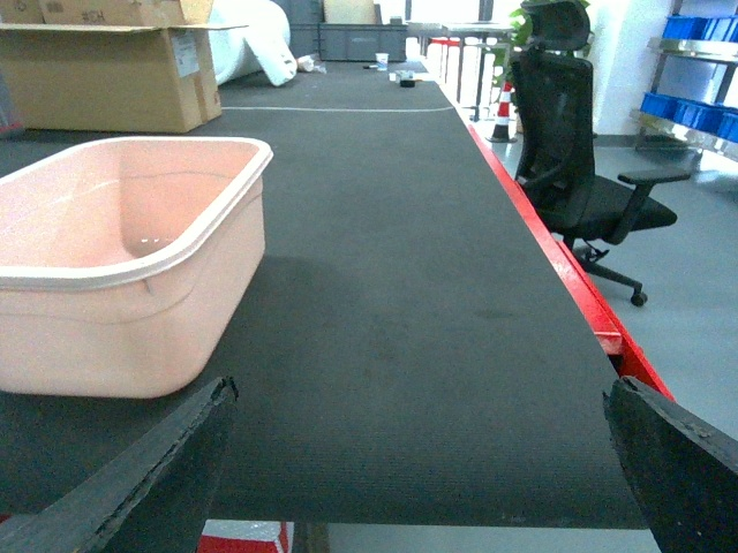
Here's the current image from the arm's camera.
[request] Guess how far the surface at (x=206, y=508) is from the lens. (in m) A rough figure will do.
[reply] The depth is 0.09m.
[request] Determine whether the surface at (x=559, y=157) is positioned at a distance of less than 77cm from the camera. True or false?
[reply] False.
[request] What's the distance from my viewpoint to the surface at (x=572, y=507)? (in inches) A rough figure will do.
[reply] 13in, roughly.
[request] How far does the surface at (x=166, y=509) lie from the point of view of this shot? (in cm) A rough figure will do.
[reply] It's about 8cm away.
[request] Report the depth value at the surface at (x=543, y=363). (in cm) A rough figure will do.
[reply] I'd estimate 43cm.
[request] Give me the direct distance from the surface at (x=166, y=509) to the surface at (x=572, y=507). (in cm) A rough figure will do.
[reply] Close to 33cm.
